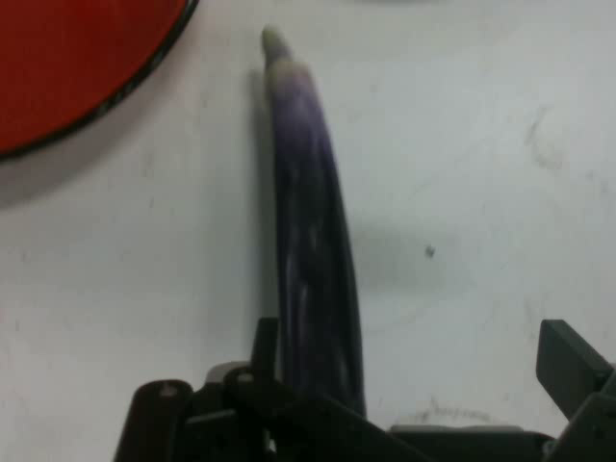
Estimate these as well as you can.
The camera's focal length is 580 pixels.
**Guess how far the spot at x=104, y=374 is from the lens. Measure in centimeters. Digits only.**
27

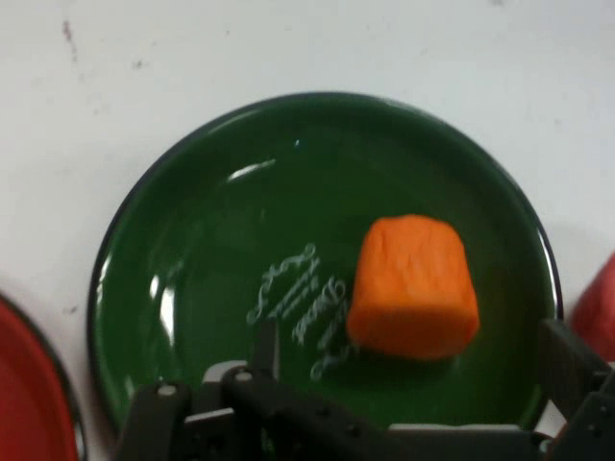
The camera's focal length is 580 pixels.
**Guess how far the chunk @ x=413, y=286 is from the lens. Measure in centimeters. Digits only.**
24

